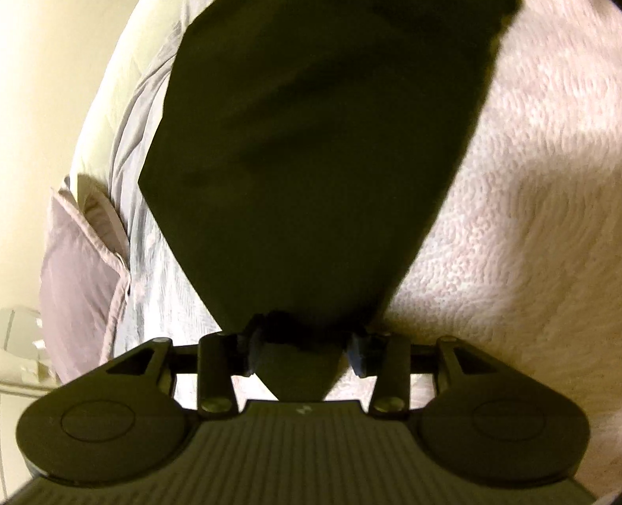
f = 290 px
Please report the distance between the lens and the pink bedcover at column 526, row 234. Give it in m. Approximately 0.085m
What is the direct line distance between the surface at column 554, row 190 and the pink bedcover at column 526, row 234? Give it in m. Approximately 0.020m
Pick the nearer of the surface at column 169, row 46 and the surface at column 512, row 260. The surface at column 512, row 260
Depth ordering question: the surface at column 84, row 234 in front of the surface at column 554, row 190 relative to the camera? No
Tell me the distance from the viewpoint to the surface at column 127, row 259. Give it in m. Approximately 0.608m
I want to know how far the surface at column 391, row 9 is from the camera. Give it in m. Approximately 0.123m
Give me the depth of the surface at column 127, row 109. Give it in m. Approximately 0.676m
